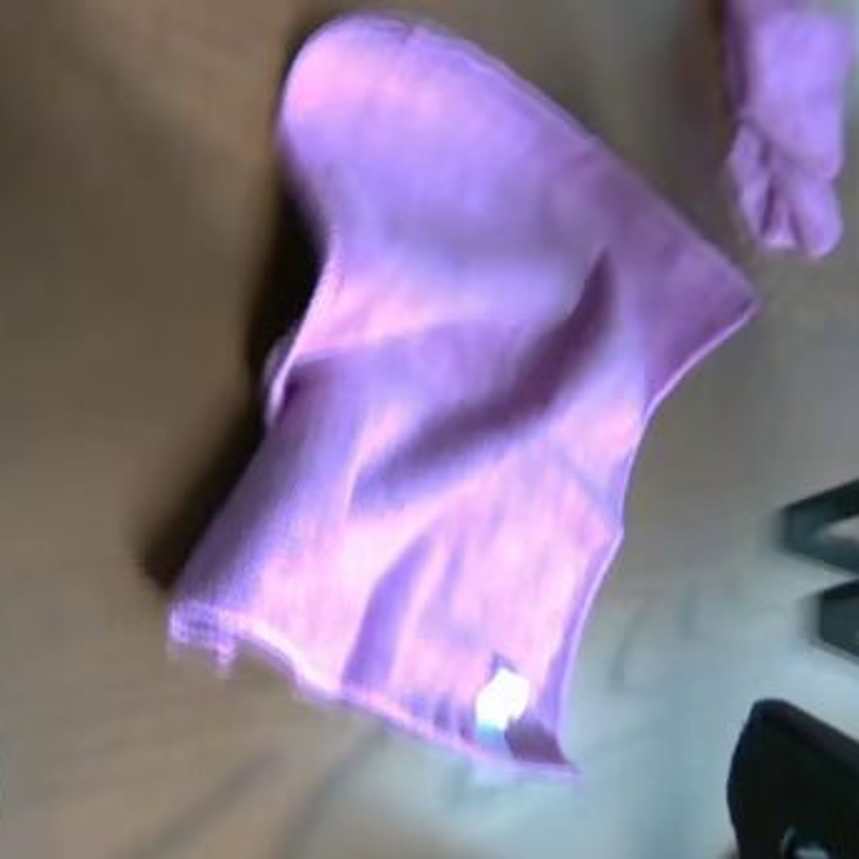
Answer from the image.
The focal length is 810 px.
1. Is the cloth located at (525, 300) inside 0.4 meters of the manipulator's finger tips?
yes
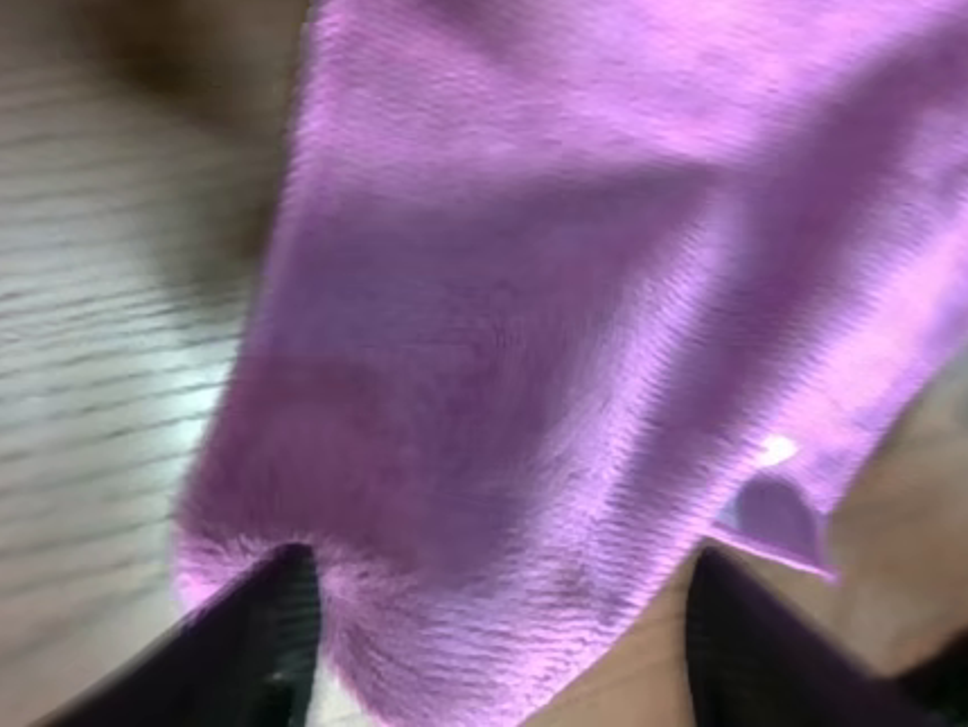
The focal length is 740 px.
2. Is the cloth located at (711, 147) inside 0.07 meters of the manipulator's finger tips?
no
